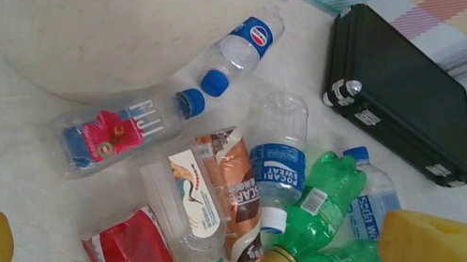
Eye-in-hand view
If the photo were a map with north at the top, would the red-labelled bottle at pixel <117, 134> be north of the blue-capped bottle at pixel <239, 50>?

No

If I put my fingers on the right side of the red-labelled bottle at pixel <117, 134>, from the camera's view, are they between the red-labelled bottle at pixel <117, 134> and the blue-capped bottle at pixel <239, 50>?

Yes

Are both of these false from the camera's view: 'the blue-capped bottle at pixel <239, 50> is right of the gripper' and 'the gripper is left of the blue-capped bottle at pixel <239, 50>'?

No

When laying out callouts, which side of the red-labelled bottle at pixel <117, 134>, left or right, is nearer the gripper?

Right

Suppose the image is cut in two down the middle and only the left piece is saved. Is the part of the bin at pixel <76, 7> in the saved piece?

Yes

